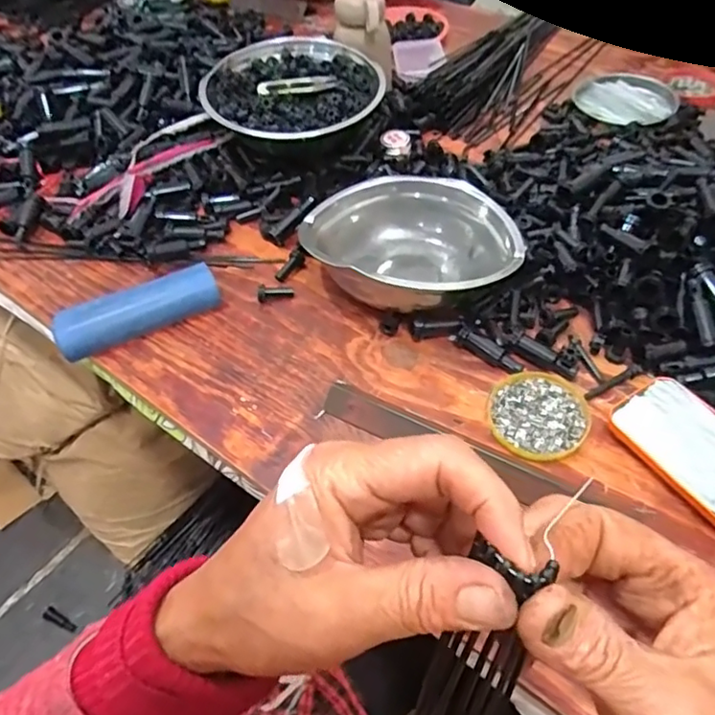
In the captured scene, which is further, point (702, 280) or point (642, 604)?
point (702, 280)

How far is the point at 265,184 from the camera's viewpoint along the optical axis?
0.712 metres

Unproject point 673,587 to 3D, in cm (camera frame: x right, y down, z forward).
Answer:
(10.7, 7.8, 19.8)

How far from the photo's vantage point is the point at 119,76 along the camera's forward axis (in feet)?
2.692

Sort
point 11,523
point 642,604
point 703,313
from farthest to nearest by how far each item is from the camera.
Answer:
1. point 11,523
2. point 703,313
3. point 642,604

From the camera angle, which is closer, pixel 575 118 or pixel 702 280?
pixel 702 280

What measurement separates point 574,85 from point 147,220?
643 mm

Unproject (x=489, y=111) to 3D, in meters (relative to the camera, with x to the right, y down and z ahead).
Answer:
(0.186, -0.348, 0.824)

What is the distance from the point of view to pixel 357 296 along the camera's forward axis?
60.4 cm

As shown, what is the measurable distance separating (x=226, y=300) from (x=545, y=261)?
334mm

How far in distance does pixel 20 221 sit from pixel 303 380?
1.404ft

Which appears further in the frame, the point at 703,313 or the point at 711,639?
the point at 703,313

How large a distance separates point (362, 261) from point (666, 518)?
38.6 centimetres

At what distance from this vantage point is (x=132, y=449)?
1.011m

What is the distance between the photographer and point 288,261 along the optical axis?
646 mm

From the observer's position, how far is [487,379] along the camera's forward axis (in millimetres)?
538

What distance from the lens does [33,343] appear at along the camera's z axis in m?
0.905

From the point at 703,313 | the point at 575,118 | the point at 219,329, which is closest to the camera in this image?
the point at 703,313

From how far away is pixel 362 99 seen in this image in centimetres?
74.8

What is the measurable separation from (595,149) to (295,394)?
19.94 inches

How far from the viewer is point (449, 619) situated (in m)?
0.187

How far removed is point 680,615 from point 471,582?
0.074 metres

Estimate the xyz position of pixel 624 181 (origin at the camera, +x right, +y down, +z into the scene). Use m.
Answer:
(0.288, -0.190, 0.628)
